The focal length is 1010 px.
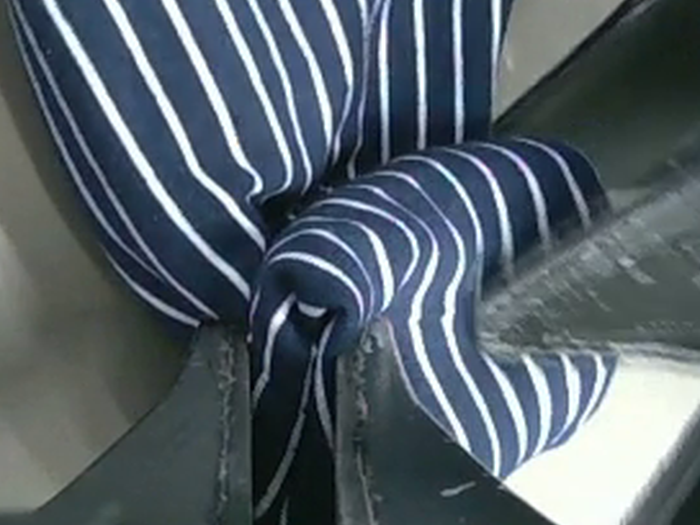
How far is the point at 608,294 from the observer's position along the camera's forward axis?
0.154m

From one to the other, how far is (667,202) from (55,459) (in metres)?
0.095

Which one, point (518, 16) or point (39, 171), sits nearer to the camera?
point (39, 171)

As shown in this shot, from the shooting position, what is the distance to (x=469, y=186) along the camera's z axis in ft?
0.506

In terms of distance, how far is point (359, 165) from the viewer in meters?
0.162

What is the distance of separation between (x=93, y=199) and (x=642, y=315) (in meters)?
0.083

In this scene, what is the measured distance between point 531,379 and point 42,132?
8.5 centimetres

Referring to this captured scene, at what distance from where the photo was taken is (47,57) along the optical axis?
0.128m

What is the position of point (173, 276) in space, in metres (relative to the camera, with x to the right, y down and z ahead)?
(-0.025, 0.002, 0.140)

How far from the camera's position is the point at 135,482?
0.281ft

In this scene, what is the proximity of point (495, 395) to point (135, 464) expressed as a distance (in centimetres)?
8.1

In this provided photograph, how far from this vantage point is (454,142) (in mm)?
171

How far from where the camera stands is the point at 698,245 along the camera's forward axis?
0.480 feet

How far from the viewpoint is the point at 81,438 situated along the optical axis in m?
0.148

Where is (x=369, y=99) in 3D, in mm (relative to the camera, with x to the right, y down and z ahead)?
(3, -26, 161)

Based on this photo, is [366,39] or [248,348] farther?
[366,39]

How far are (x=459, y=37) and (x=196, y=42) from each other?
1.97 inches

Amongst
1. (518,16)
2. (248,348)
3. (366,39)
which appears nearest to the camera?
(248,348)

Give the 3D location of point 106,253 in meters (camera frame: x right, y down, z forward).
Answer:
(-0.035, -0.001, 0.145)

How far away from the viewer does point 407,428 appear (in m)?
0.101

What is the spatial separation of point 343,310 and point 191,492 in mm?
52

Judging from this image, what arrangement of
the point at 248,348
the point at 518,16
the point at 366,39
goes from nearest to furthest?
the point at 248,348, the point at 366,39, the point at 518,16
